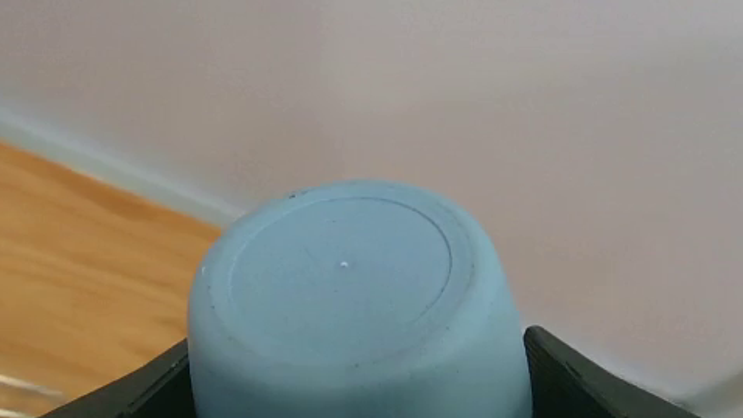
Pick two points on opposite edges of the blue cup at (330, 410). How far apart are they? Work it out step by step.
Physical span ≈ 6.1 cm
Endpoints: (198, 416), (530, 402)
Span in pixels = √((530 - 198)² + (416 - 402)²) = 332 px
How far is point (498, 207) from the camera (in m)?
0.663
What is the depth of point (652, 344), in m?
0.855
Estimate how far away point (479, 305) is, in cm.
9.9
